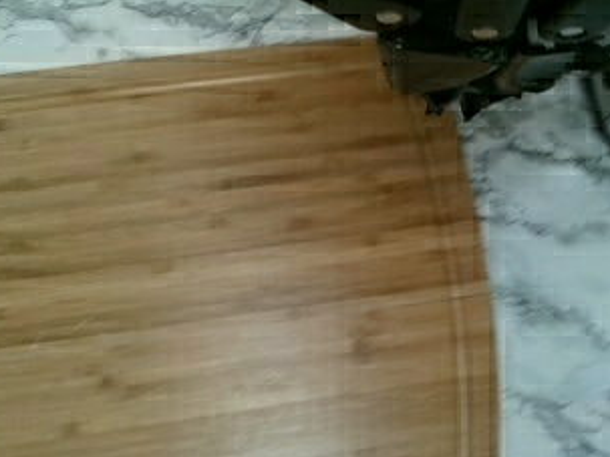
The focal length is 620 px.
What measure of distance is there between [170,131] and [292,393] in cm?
16.9

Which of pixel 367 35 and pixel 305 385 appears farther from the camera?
pixel 367 35

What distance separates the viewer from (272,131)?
37.5cm

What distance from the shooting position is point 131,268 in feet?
1.190

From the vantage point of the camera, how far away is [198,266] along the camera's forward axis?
0.362 metres

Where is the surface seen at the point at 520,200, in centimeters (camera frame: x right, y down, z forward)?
(13.7, -1.8, 38.6)

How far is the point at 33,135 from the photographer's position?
377 millimetres

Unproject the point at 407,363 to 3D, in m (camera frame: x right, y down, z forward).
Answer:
(0.059, 0.077, 0.354)

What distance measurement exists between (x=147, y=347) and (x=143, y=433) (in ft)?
0.152

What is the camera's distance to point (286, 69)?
1.251ft

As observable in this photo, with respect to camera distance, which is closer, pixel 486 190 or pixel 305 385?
pixel 305 385

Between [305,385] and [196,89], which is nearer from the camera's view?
[305,385]

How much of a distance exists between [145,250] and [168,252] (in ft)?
0.041

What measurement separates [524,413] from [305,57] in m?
0.253

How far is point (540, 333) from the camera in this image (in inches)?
14.71

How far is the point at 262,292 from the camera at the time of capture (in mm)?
360

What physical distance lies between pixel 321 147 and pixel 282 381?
0.138 metres

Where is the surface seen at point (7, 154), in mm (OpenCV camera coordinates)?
(-173, -44, 375)

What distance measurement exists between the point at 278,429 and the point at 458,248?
14.5 centimetres

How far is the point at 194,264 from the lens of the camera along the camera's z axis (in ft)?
1.190

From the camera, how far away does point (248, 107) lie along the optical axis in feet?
1.240
